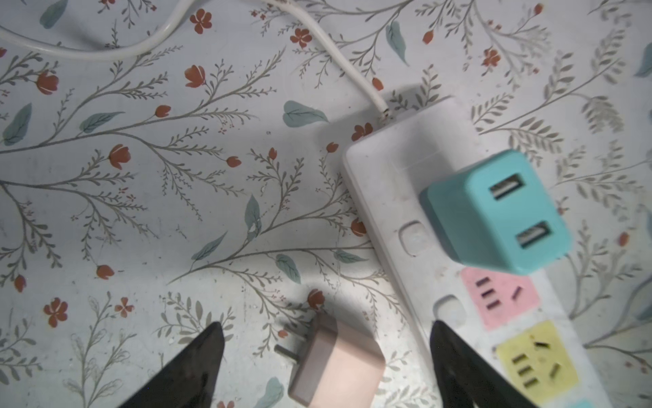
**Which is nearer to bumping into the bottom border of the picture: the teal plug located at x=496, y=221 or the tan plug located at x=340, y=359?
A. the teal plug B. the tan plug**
B

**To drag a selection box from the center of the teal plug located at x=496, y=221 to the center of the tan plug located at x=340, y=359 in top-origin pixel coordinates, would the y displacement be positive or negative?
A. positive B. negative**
A

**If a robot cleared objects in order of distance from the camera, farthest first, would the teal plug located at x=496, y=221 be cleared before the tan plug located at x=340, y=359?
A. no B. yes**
A

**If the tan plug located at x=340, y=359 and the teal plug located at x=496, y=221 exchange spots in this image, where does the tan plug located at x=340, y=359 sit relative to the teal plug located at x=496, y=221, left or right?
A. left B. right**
B

